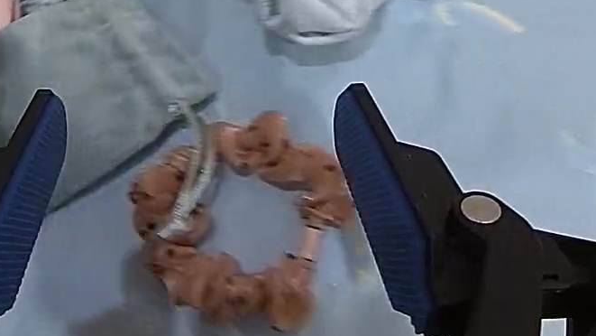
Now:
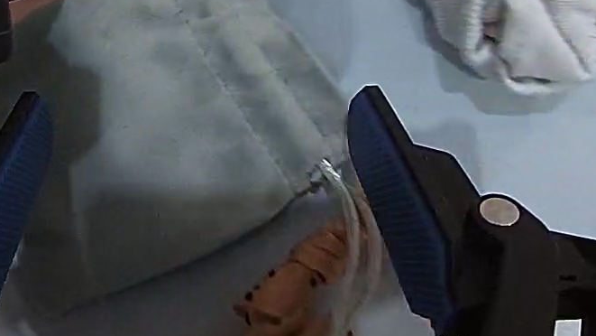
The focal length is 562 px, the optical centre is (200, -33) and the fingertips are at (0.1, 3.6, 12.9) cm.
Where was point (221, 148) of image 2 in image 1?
[115, 100]
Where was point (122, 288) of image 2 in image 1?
[59, 203]
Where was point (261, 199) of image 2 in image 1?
[142, 129]
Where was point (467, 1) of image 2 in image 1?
out of view
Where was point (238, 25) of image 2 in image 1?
[124, 26]
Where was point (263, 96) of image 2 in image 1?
[140, 65]
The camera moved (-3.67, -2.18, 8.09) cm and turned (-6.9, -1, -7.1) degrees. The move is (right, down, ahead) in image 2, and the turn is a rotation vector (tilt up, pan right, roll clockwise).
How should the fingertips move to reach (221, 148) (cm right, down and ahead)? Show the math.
Match in image 1: (115, 100)
Lens distortion: small
Corrected for the turn = (115, 100) rotated by (6.9, 1, 7.1) degrees = (115, 20)
Parallax in y = 20 − 148 = -128 px
Pixels from centre = 20 − (-33) = 53 px
Depth = (focal length × move down − pixels from centre × move ahead) / parallax = (562 × (-2.18) − 53 × 8.09) / (-128) = (-1225.16 − 428.77) / (-128) = -1653.93 / (-128) = 12.9 cm
Right of the camera = (x − centre x) × depth / focal length = (221 − 200) × 12.9 / 562 = 0.5 cm
Down from the camera = (y − centre y) × depth / focal length = (148 − (-33)) × 12.9 / 562 = 4.2 cm
Offset = (right, down, depth) − fingertips = (0.5, 4.2, 12.9) − (0.1, 3.6, 12.9) = (0.4, 0.6, 0.0) cm
Between the fingers? yes
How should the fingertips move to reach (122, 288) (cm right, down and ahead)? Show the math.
Match in image 1: (59, 203)
Lens distortion: too large to triangulate
Estimated depth ≈ 11.6 cm
Right of the camera ≈ -1.8 cm
Down from the camera ≈ 7.6 cm
Offset = (right, down, depth) − fingertips = (-1.8, 7.6, 11.6) − (0.1, 3.6, 12.9) = (-1.9, 4.0, -1.3) cm
Between the fingers? no
